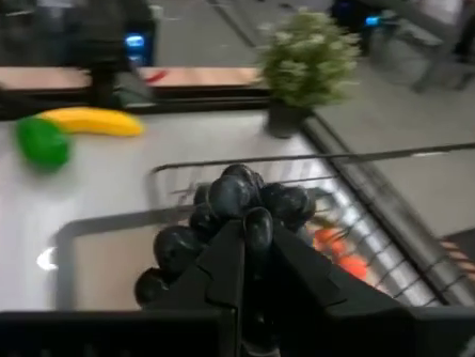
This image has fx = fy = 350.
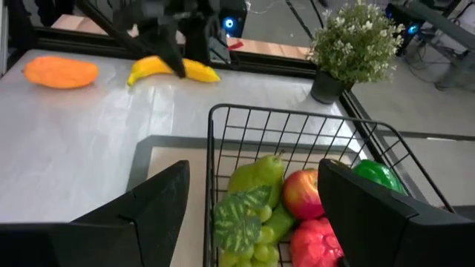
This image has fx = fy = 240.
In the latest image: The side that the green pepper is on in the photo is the right.
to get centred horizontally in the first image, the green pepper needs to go right.
